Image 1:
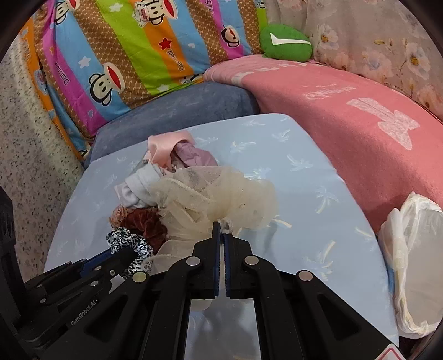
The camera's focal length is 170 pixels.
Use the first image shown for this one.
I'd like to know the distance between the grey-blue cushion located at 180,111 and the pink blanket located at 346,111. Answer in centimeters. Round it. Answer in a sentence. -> The vector from the grey-blue cushion located at 180,111 to the pink blanket located at 346,111 has a length of 55 centimetres.
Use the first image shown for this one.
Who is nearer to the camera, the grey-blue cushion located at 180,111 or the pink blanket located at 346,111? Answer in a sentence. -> Looking at the grey-blue cushion located at 180,111 and the pink blanket located at 346,111, what sits nearer the lens is the pink blanket.
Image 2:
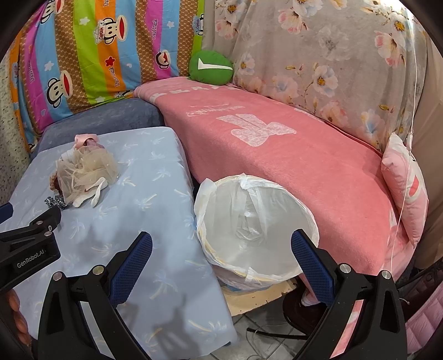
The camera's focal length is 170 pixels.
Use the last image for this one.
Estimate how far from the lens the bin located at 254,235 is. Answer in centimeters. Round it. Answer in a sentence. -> The distance between the lens and the bin located at 254,235 is 49 centimetres.
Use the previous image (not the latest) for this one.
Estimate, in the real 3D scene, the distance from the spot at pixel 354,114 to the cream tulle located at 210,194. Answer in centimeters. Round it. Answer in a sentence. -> The estimated distance from the cream tulle located at 210,194 to the spot at pixel 354,114 is 39 centimetres.
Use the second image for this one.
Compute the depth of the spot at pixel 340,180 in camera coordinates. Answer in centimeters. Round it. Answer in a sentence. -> The spot at pixel 340,180 has a depth from the camera of 40 centimetres.
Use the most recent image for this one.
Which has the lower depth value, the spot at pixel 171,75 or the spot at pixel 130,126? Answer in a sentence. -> Of the spot at pixel 171,75 and the spot at pixel 130,126, the shallower in depth is the spot at pixel 130,126.
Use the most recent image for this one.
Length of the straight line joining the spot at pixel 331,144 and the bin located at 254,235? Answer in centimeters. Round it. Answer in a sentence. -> The estimated distance from the bin located at 254,235 to the spot at pixel 331,144 is 47 centimetres.
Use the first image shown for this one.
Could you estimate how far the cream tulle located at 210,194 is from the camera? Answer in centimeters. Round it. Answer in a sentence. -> The camera depth at the cream tulle located at 210,194 is 16 centimetres.
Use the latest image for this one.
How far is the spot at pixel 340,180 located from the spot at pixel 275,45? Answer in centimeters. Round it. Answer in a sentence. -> The spot at pixel 340,180 and the spot at pixel 275,45 sit about 91 centimetres from each other.
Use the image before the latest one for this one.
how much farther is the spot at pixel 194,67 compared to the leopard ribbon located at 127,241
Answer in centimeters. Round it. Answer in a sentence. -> The depth of the spot at pixel 194,67 exceeds that of the leopard ribbon located at 127,241 by 64 centimetres.
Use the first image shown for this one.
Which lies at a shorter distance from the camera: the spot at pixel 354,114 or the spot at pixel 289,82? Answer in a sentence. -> Between the spot at pixel 289,82 and the spot at pixel 354,114, the nearer to the camera turns out to be the spot at pixel 354,114.
